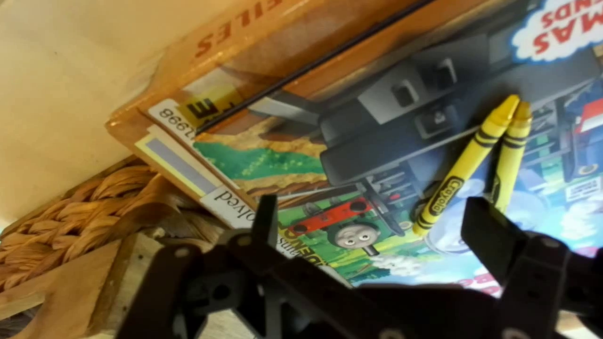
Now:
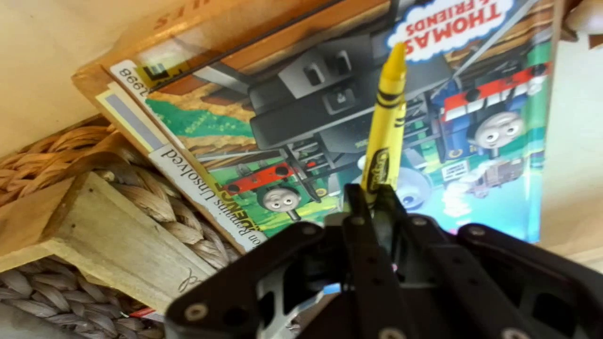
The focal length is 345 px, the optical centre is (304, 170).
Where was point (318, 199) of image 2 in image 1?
[401, 233]
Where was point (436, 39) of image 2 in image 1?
[585, 28]
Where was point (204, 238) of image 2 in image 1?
hidden
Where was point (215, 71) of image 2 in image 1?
[276, 102]
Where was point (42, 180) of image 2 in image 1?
[86, 241]
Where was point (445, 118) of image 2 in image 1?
[581, 129]
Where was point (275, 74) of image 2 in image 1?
[354, 98]
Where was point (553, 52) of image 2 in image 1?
out of view
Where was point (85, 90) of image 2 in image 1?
[122, 138]
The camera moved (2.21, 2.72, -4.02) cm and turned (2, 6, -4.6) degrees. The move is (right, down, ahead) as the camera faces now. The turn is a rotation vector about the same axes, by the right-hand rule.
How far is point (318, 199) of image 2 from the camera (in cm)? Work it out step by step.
In image 1: (401, 233)
Lens distortion: small
Corrected for the turn = (401, 233) rotated by (-2, -6, 4.6) degrees = (358, 250)
Shift in y = 250 - 199 = 51 px
Pixels from centre = 250 - 170 = 80 px
Depth = (focal length * move down - pixels from centre * move ahead) / shift = (345 * 2.72 - 80 * (-4.02)) / 51 = (938.4 - (-321.6)) / 51 = 1260 / 51 = 24.7 cm
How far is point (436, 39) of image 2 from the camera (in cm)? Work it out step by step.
In image 1: (585, 28)
Lens distortion: small
Corrected for the turn = (585, 28) rotated by (-2, -6, 4.6) degrees = (535, 71)
Shift in x = 535 - 436 = 99 px
Pixels from centre = 535 - 304 = 231 px
Depth = (focal length * move right - pixels from centre * move ahead) / shift = (345 * 2.21 - 231 * (-4.02)) / 99 = (762.45 - (-928.62)) / 99 = 1691.07 / 99 = 17.1 cm
